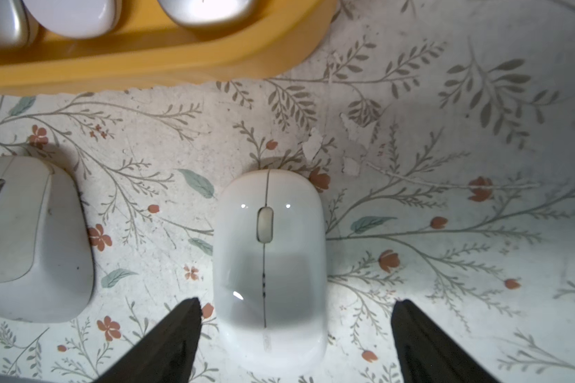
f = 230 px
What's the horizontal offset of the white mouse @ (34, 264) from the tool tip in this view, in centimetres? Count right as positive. -15.1
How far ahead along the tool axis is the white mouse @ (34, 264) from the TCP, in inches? 1.3
